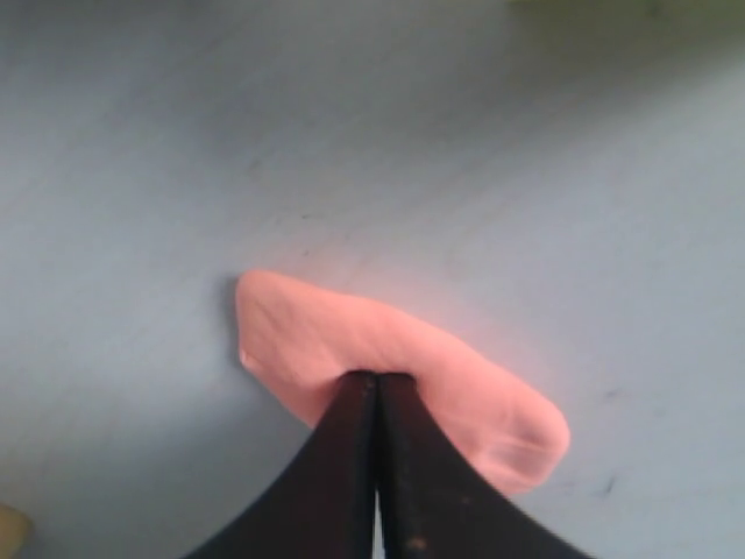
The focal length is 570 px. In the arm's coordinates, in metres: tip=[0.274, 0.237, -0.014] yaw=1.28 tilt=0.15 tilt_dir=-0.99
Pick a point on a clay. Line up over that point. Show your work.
Clay: pixel (306, 334)
Where the gripper would land: (379, 405)
Gap right in the picture ≈ -0.015 m
Gap up in the picture ≈ 0.019 m
Picture right, in the arm's axes = (cos(yaw), sin(yaw)) = (cos(1.28), sin(1.28)) = (0.287, 0.958)
Picture up, in the arm's axes = (-sin(yaw), cos(yaw)) = (-0.958, 0.287)
Move = gap right × picture right + gap up × picture up = -0.015 × (0.287, 0.958) + 0.019 × (-0.958, 0.287) = (-0.023, -0.009) m
Target = tip + move = (0.274, 0.237) + (-0.023, -0.009) = (0.251, 0.228) m
Distance to move = √((-0.023)² + (-0.009)²) = 0.025 m
Lined up before moving (within 0.02 m)? 0.025 ≥ 0.02, so no
